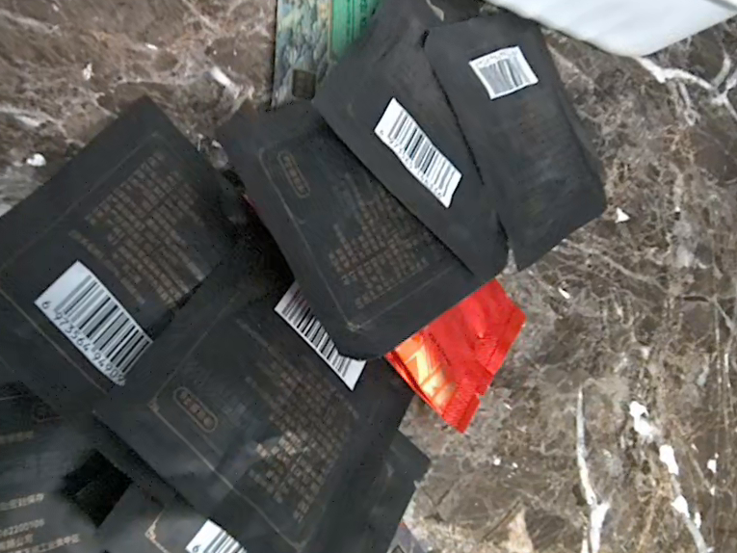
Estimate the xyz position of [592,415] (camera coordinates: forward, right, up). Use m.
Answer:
(0.271, 0.090, -0.054)

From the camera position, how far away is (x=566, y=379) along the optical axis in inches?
10.54

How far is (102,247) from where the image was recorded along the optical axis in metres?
0.173

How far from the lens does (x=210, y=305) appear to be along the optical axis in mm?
187

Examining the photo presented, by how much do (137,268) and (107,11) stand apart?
0.080 m

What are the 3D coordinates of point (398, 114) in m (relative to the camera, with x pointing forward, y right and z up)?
(0.220, 0.009, 0.050)

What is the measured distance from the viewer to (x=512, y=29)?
0.278 m

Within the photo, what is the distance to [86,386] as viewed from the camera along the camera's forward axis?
0.159m

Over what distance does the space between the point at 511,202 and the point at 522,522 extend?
0.366 feet

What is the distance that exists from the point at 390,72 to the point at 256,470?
12.9cm

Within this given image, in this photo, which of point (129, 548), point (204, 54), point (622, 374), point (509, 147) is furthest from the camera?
point (622, 374)

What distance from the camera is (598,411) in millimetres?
273

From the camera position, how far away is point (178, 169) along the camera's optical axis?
19.6 cm

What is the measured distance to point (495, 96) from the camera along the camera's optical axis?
0.836 ft

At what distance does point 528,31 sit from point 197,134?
15.3 centimetres

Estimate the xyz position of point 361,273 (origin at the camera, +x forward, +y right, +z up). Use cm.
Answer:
(19.9, -0.3, 0.1)

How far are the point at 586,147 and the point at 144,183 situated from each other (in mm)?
188

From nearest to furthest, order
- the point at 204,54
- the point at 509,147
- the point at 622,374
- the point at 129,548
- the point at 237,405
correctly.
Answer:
the point at 129,548 < the point at 237,405 < the point at 204,54 < the point at 509,147 < the point at 622,374

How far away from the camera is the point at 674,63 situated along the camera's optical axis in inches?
13.31

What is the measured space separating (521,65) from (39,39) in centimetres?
17.9

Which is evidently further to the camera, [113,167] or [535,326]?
[535,326]

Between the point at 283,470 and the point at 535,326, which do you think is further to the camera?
the point at 535,326

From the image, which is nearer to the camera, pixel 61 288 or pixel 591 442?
pixel 61 288
